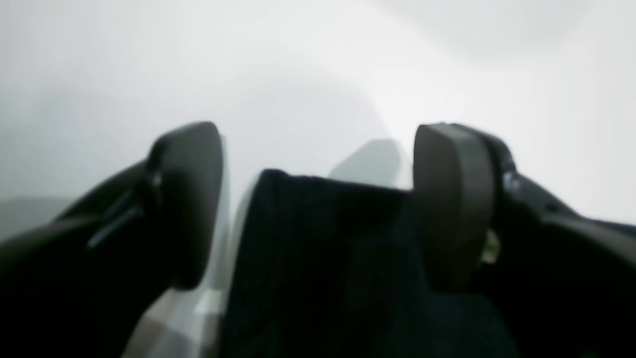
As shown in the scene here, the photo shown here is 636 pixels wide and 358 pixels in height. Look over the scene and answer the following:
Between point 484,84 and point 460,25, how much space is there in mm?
21

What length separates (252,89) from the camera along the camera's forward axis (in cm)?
12.1

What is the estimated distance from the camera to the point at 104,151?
0.118m

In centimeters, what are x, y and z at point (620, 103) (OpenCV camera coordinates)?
(10.1, -2.5, 12.8)

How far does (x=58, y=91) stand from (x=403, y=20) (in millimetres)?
109

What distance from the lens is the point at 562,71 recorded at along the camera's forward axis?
127 mm

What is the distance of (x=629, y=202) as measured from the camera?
12.7cm

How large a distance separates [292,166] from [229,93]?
1.17 inches

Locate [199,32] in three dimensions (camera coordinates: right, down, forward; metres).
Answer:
(-0.037, -0.046, 0.122)

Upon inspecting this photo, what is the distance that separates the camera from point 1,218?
0.383ft

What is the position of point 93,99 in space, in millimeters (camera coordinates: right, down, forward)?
(-68, -24, 119)

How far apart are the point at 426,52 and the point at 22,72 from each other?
0.412 feet

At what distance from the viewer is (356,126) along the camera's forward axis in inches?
4.84

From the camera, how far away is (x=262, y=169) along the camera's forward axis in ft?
0.396

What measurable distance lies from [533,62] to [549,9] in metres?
0.020

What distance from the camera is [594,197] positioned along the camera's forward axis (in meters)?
0.127

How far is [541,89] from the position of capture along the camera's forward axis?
12.6 centimetres

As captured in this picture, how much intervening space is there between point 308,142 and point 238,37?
40 millimetres
